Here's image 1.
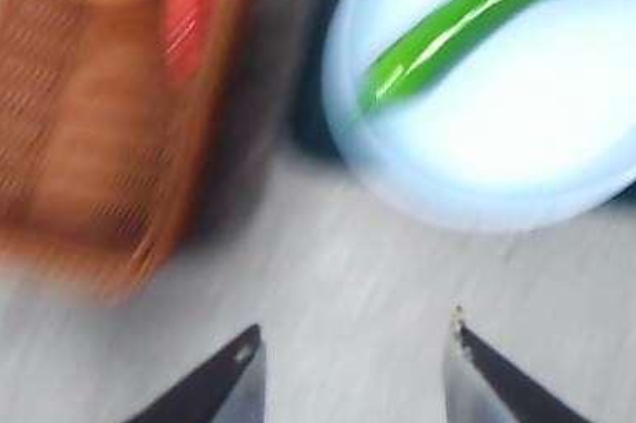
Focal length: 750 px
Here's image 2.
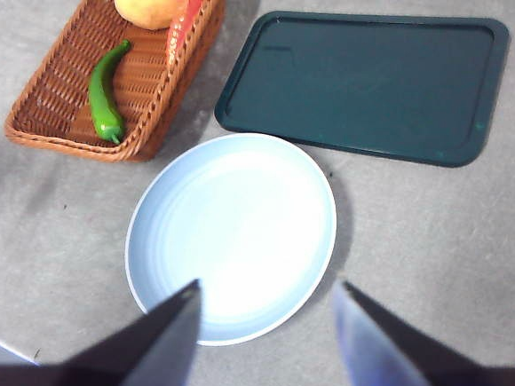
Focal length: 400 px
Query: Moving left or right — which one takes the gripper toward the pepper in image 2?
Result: Left.
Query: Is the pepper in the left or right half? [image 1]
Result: Right.
